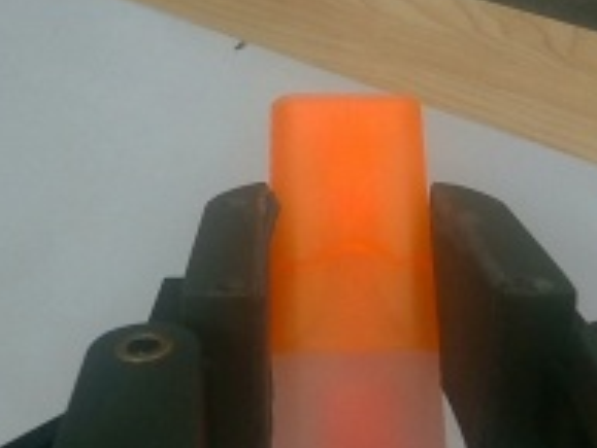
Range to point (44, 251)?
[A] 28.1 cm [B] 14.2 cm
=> [A]
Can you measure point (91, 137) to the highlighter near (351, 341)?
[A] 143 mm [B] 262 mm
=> [B]
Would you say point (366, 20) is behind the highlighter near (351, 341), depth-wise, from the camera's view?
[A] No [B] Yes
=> [B]
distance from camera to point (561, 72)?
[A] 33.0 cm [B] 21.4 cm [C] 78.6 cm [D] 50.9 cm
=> [A]
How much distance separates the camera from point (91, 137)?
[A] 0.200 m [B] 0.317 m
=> [B]
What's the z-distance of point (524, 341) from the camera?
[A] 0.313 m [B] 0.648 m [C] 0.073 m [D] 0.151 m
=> [C]
